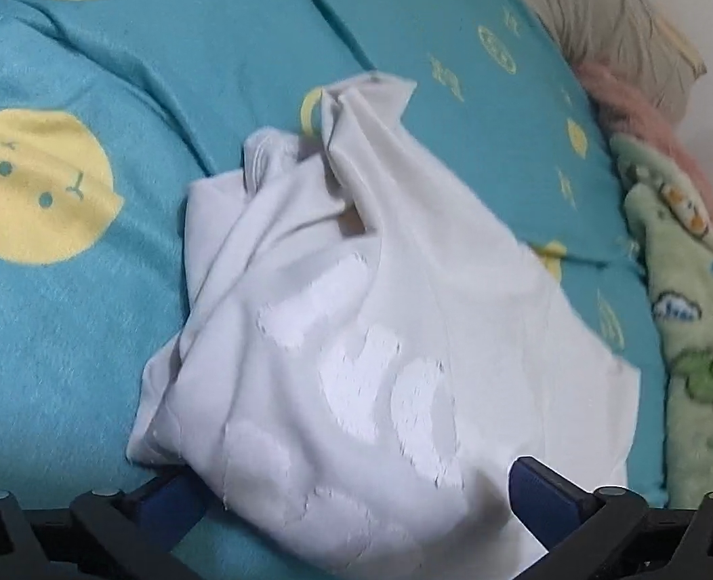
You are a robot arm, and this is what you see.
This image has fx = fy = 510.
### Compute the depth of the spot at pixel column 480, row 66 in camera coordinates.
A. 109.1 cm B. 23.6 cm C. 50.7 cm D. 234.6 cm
C

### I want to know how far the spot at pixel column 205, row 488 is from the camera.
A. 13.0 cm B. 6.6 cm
A

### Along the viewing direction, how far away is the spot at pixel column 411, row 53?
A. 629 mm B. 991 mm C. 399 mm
C

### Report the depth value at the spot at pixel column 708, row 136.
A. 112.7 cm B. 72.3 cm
A

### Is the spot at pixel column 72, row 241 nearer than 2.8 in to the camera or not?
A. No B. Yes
A

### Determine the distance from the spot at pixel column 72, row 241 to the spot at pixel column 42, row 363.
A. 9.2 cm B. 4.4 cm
B

